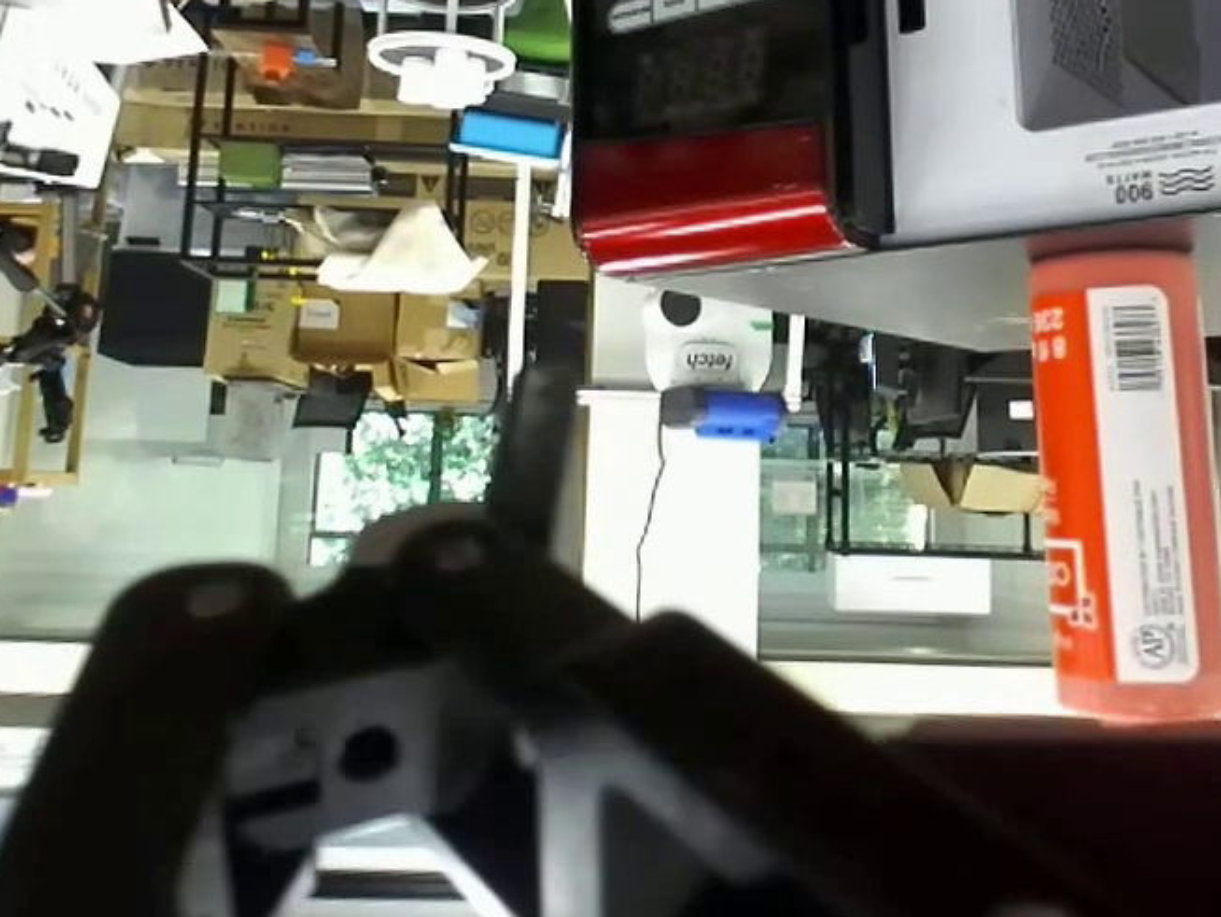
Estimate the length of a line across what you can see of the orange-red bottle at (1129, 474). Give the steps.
Actual size ≈ 4.7 cm
Endpoints: (1047, 481), (1214, 467)
Size in the image = √((1214 − 1047)² + (481 − 467)²) = 168 px
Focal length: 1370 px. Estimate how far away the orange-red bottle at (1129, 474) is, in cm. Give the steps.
Distance from the camera = focal length × actual size ÷ size in the image = 1370 × 4.7 ÷ 168 = 38.3 cm
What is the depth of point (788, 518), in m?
4.690
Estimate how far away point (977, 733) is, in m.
0.097
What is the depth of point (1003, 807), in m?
0.082
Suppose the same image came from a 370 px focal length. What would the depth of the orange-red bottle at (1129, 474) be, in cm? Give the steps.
Distance from the camera = focal length × actual size ÷ size in the image = 370 × 4.7 ÷ 168 = 10.4 cm
